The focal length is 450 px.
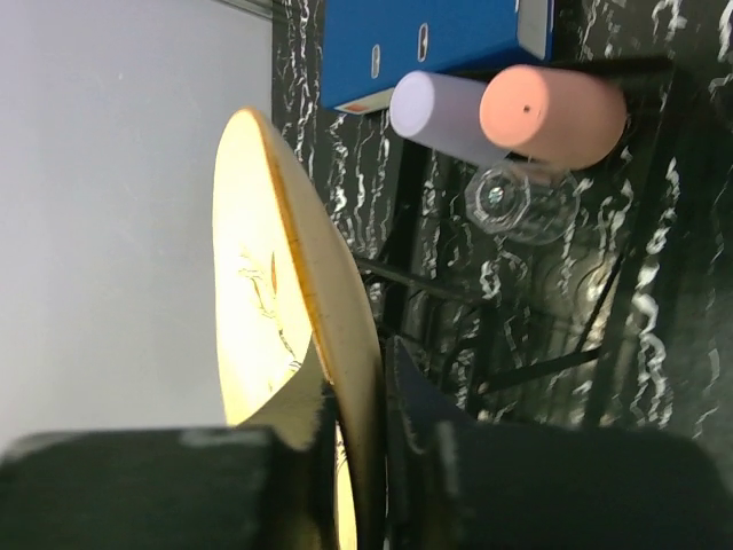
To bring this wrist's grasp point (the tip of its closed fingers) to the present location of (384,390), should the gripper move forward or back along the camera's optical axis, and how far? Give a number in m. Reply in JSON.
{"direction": "back", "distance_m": 0.032}

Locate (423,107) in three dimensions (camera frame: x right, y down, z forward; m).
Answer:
(0.048, -0.160, 0.414)

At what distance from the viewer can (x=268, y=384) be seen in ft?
0.73

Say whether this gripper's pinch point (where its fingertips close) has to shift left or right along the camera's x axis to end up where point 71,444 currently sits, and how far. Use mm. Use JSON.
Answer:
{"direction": "left", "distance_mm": 21}

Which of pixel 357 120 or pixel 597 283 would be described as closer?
pixel 597 283

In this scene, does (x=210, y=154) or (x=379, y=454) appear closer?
(x=379, y=454)

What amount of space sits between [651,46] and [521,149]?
18.0cm

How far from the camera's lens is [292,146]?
86.2 centimetres

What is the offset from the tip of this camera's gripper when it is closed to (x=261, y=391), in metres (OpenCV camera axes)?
(-0.053, 0.037, 0.077)

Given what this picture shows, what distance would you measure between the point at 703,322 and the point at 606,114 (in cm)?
20.2

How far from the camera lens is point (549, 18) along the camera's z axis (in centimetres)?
46.6

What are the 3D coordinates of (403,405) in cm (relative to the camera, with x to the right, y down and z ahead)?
(0.6, 2.3, 8.4)

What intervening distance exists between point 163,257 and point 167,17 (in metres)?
0.43

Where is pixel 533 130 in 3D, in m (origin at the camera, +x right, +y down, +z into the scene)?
(0.124, -0.115, 0.342)

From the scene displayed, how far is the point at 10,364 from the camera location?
27.36 inches

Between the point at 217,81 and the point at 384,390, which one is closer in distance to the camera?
the point at 384,390

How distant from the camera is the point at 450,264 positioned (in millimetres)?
594

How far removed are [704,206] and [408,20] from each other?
1.233 feet

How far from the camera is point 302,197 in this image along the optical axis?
0.12 meters

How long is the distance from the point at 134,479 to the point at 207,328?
92.4cm

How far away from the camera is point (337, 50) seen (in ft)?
2.07

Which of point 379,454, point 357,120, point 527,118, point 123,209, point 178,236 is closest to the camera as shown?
point 379,454

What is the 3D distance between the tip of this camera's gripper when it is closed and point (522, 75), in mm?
286

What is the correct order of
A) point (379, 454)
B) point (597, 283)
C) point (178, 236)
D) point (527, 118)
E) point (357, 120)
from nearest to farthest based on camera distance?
point (379, 454) < point (527, 118) < point (597, 283) < point (357, 120) < point (178, 236)

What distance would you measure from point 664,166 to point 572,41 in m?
0.17

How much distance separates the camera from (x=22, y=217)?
0.69m

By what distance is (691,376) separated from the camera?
399mm
